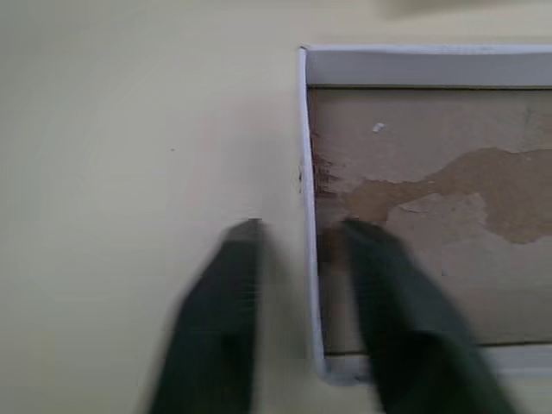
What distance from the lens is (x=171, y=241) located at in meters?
0.10

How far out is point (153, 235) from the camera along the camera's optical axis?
10.4 cm

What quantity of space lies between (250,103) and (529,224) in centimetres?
10.1

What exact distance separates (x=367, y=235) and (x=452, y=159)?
0.06 metres

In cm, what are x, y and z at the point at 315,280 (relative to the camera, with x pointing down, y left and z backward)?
(1.8, -1.1, -8.3)

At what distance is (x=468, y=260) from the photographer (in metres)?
0.11

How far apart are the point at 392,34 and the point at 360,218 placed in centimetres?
7.3

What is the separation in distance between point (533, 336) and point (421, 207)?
0.170 ft

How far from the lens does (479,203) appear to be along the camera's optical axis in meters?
0.11

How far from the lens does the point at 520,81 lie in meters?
0.12

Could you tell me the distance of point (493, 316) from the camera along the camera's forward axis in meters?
0.10

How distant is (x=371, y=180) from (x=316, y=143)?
21mm

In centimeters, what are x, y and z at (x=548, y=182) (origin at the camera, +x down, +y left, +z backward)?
(-0.8, -9.4, -11.4)

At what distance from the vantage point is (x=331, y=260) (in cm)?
10.3

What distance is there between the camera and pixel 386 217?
10.7 cm

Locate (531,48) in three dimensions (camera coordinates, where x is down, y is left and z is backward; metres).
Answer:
(-0.049, -0.081, -0.105)

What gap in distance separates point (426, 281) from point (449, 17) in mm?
114

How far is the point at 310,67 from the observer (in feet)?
0.34
